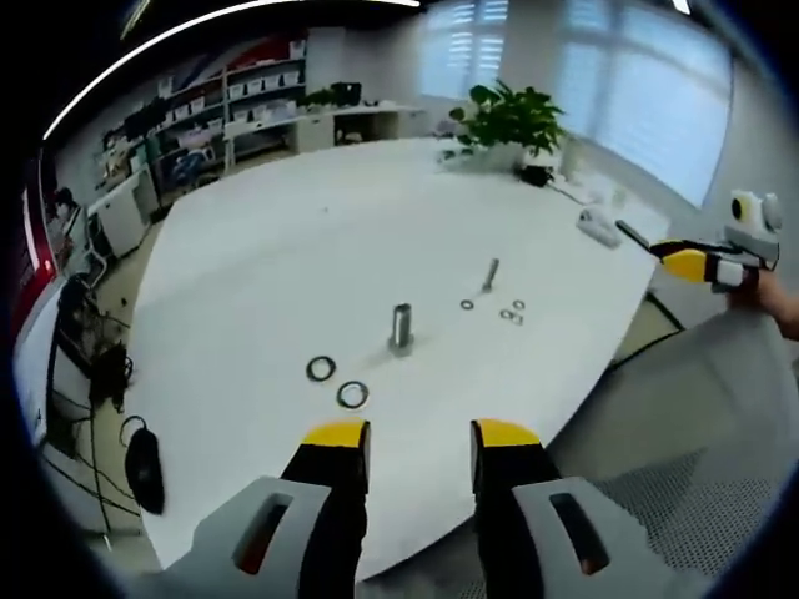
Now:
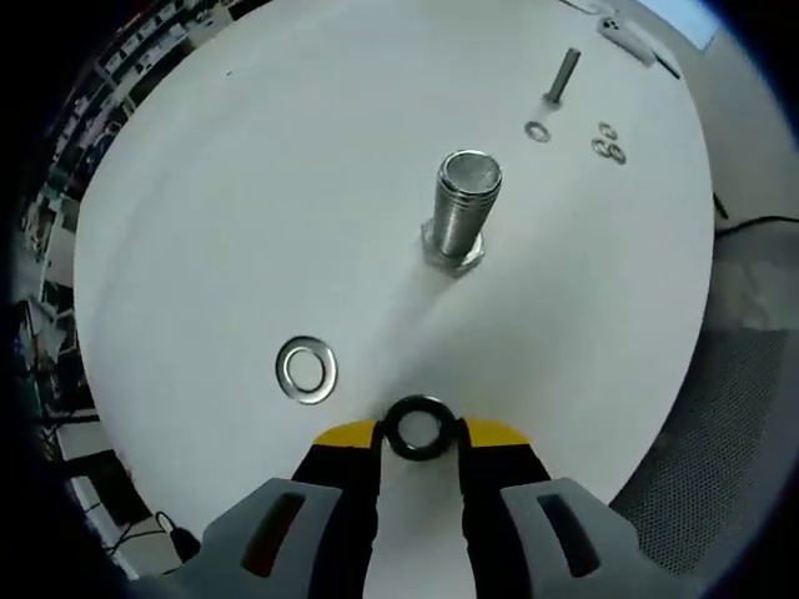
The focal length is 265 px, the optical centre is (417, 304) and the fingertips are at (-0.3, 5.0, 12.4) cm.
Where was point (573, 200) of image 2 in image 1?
[471, 339]
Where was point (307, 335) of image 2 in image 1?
[327, 356]
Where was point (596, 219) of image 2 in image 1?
[482, 350]
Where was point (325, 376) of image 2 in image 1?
[330, 374]
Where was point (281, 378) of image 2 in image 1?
[307, 369]
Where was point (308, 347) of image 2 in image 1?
[326, 361]
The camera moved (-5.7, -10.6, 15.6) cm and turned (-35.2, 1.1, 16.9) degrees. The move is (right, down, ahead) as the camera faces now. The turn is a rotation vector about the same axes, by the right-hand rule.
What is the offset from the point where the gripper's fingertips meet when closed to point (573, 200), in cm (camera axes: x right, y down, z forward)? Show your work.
In image 1: (471, 339)
Lens distortion: too large to triangulate
Estimated depth ~ 14.0 cm
Right of the camera ~ 10.0 cm
Down from the camera ~ -6.7 cm
Offset = (right, down, depth) - fingertips = (10.0, -6.7, 14.0) - (-0.3, 5.0, 12.4) = (10.3, -11.7, 1.6) cm
Is that point where the fingertips would close? no
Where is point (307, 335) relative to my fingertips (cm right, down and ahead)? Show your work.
In image 1: (327, 356)
Lens distortion: too large to triangulate
Estimated depth ~ 13.3 cm
Right of the camera ~ -5.9 cm
Down from the camera ~ 1.6 cm
Offset = (right, down, depth) - fingertips = (-5.9, 1.6, 13.3) - (-0.3, 5.0, 12.4) = (-5.6, -3.4, 0.9) cm
Is that point where the fingertips would close? no
